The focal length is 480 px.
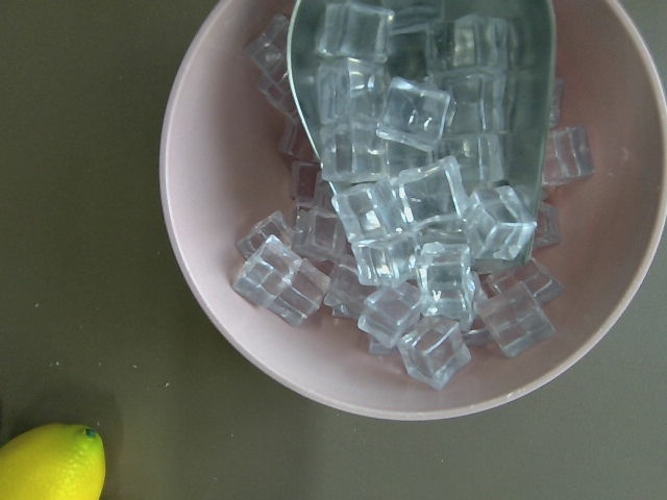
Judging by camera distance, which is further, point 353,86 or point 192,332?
point 192,332

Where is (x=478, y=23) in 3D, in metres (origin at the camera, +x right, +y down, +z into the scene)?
(0.057, -0.089, 0.190)

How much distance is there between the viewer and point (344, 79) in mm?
199

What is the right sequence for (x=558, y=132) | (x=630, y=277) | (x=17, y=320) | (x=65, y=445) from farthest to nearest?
1. (x=17, y=320)
2. (x=65, y=445)
3. (x=558, y=132)
4. (x=630, y=277)

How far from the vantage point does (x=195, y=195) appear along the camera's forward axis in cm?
21.5

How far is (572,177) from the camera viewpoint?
22.6 cm

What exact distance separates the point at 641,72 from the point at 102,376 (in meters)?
0.332

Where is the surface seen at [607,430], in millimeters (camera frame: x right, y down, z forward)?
(165, 111, 291)

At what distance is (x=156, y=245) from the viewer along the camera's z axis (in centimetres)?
30.2

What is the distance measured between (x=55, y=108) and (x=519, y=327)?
11.66 inches

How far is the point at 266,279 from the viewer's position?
8.90 inches

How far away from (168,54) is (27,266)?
16.2cm

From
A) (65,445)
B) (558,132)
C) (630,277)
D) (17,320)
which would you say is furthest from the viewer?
(17,320)

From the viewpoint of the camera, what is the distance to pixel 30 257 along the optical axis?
308 mm

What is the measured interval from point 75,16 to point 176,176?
0.172 metres

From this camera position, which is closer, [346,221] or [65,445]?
[346,221]

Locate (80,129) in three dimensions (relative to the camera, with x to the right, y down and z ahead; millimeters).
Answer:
(-158, -74, 300)

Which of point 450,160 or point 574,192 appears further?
point 574,192

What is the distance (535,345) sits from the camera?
0.696ft

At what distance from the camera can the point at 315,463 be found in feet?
1.003

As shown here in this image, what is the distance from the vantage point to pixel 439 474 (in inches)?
11.83

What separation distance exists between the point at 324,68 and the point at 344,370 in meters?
0.136

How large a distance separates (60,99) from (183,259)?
0.580 feet
